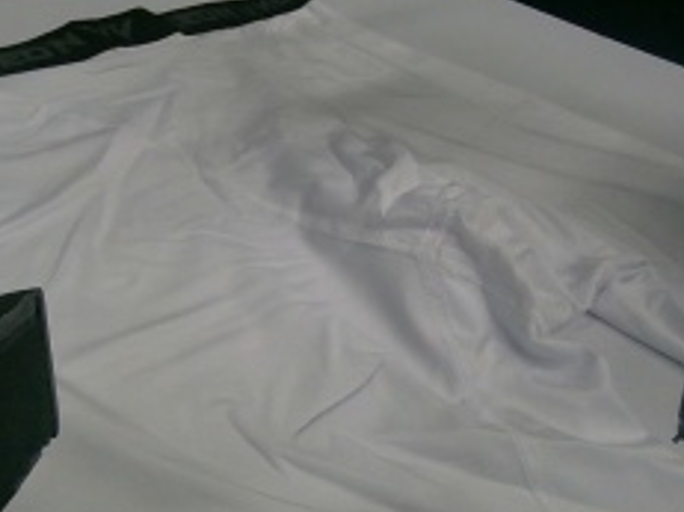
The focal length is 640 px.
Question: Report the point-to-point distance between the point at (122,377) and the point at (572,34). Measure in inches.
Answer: 20 inches

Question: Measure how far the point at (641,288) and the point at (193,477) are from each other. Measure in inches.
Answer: 8 inches

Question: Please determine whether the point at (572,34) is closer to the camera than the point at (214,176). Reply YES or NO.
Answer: NO

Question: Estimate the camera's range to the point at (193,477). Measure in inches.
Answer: 7 inches

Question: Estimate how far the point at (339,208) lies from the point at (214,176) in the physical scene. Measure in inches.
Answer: 2 inches

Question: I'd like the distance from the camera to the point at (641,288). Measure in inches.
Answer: 11 inches

